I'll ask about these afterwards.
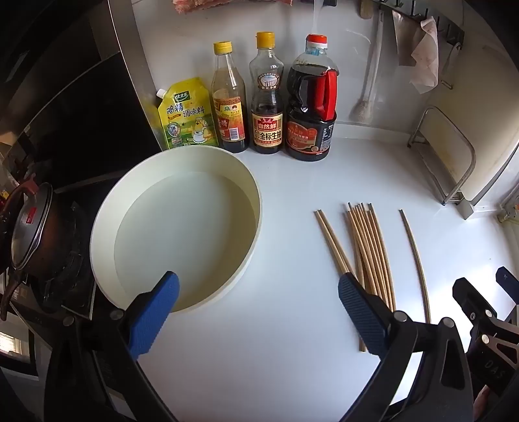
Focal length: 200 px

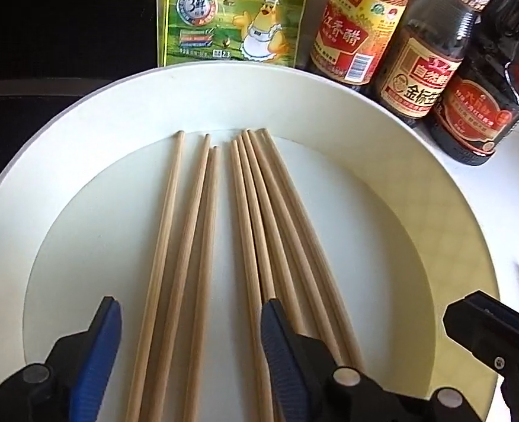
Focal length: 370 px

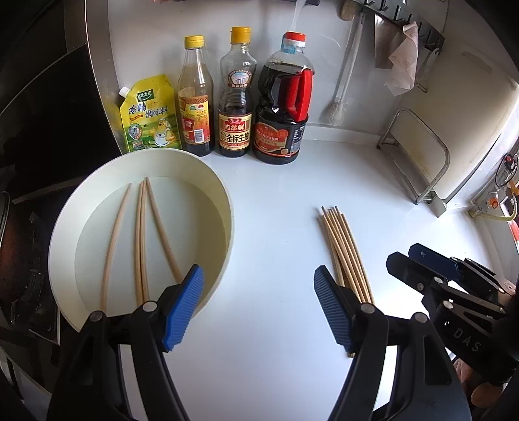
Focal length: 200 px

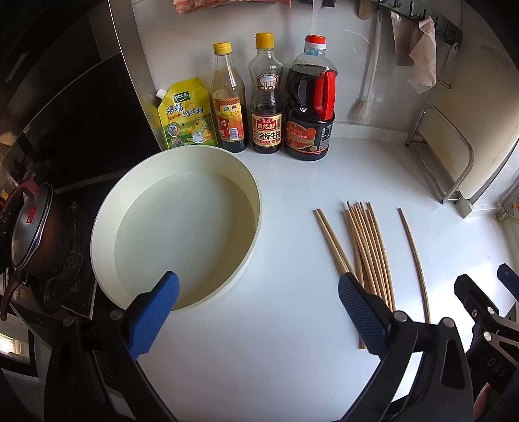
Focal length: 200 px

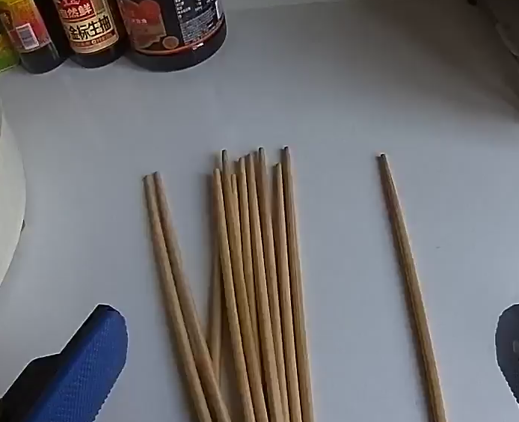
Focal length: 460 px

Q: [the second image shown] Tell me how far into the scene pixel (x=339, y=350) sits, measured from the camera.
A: It's about 7.9 inches away.
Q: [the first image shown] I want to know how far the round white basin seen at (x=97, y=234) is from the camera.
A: Close to 9.9 inches.
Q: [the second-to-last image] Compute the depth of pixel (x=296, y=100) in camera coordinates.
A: Looks like 12.1 inches.
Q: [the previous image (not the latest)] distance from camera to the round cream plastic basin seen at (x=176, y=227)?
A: 12.1 inches or so.
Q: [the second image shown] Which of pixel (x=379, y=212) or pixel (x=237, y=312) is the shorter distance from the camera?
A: Pixel (x=237, y=312), it seems.
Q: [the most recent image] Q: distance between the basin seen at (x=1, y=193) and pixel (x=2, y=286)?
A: roughly 3.0 inches
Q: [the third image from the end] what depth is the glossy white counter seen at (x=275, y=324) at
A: I'd estimate 9.0 inches.
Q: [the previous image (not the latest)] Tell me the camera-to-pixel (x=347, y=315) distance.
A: 9.5 inches.
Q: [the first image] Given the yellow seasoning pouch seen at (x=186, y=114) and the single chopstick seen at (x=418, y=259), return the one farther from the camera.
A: It would be the yellow seasoning pouch.
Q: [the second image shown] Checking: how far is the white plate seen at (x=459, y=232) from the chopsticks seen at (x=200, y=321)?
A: Approximately 6.8 inches.
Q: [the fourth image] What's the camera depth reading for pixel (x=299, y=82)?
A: Maybe 10.7 inches.
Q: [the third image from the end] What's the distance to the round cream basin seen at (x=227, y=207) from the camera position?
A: Estimated at 9.4 inches.
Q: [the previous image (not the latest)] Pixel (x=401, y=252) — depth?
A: The depth is 11.2 inches.
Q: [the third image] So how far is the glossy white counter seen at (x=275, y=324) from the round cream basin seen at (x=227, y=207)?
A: Straight line: 6.4 inches.
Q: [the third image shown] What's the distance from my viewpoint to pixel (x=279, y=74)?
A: I'd estimate 9.8 inches.
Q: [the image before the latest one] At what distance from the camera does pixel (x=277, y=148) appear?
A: About 16.6 inches.
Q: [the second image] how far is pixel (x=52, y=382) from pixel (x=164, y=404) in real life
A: Roughly 4.6 inches in a straight line.
